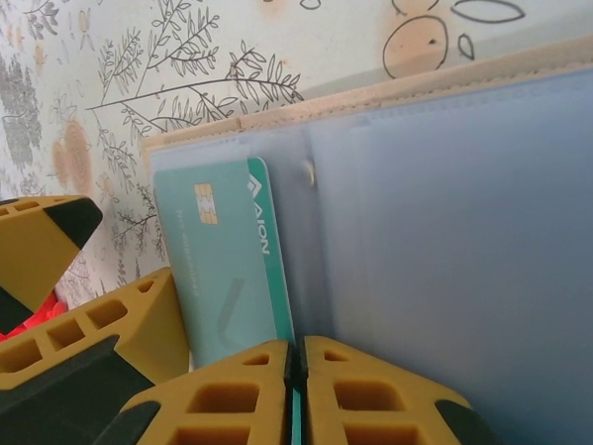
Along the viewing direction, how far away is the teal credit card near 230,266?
about 105 millimeters
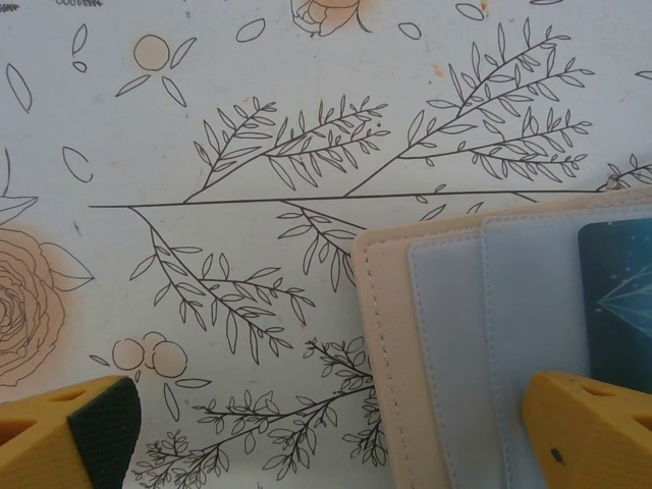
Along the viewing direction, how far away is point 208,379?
about 101 millimeters
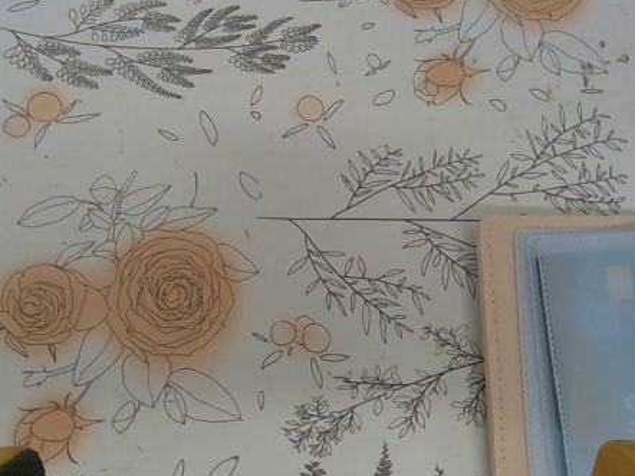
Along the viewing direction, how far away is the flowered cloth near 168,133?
about 192 millimeters
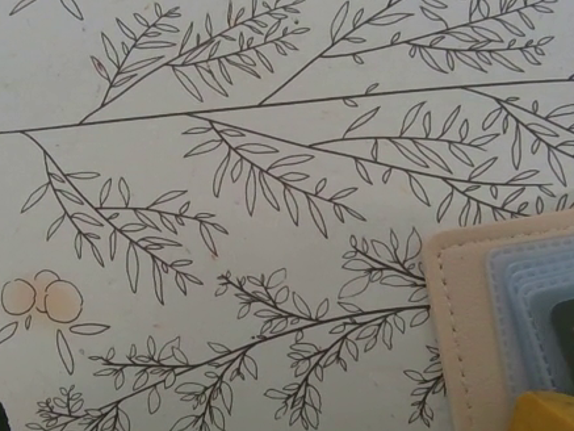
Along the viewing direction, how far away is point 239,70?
about 112 millimeters
